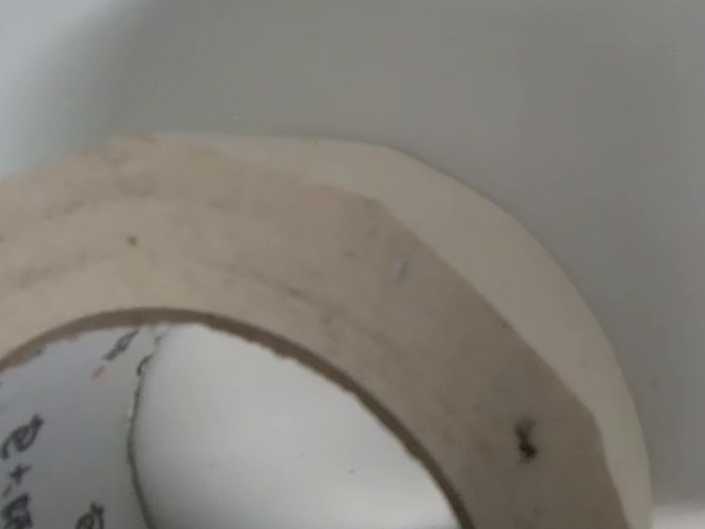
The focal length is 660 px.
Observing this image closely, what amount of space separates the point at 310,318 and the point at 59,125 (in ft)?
0.253

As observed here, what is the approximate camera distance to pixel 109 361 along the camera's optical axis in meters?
0.128

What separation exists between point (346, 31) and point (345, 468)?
2.84 inches

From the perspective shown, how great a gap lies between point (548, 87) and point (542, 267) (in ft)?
0.088

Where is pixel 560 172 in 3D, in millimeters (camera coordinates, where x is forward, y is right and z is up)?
(102, 34, 14)

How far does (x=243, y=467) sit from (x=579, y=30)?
0.096m

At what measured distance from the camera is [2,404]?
115 millimetres

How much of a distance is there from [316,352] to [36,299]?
0.125ft

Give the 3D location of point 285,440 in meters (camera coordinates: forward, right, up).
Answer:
(0.132, -0.011, -0.031)

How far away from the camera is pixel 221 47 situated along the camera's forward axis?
0.123 m

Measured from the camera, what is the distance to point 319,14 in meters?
0.115

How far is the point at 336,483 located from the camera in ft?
0.424

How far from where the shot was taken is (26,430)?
4.75 inches

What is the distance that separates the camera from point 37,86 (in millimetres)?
138

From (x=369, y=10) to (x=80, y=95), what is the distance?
0.054 meters

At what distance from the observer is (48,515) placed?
0.418 ft

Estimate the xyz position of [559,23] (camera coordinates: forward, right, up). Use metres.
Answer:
(0.099, 0.032, 0.035)

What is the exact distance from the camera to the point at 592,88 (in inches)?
3.88
